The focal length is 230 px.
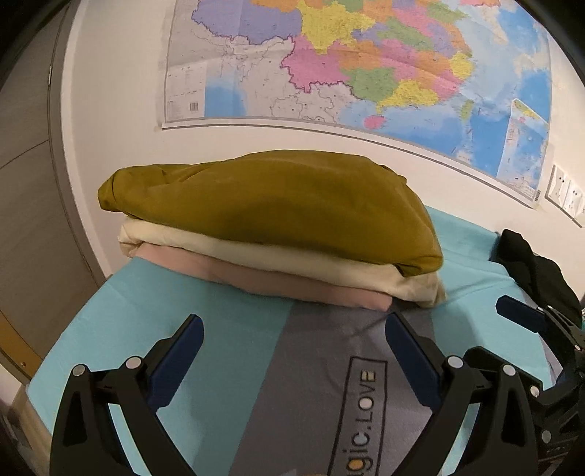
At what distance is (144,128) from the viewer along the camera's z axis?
18.17 inches

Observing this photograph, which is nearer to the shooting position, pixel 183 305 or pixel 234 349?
pixel 234 349

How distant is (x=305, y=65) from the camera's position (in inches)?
11.99

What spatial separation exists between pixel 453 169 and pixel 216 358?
1.526 ft

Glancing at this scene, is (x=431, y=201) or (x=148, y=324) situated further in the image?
(x=431, y=201)

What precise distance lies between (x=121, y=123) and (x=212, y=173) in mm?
575

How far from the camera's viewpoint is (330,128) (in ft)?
1.197

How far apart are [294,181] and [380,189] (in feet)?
0.289

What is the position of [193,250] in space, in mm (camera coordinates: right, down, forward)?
(-108, -2, 234)

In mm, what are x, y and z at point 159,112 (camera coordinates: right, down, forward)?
(-341, -362, 427)

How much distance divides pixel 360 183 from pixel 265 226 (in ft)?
0.342

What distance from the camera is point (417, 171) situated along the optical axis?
35.1 cm

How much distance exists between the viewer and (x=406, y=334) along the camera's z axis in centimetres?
8.4

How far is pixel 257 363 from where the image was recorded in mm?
169

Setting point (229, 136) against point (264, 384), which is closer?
point (264, 384)

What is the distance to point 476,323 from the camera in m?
0.205

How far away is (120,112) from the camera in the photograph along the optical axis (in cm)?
44.0

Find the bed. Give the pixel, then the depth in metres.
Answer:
(153, 314), 0.192 metres
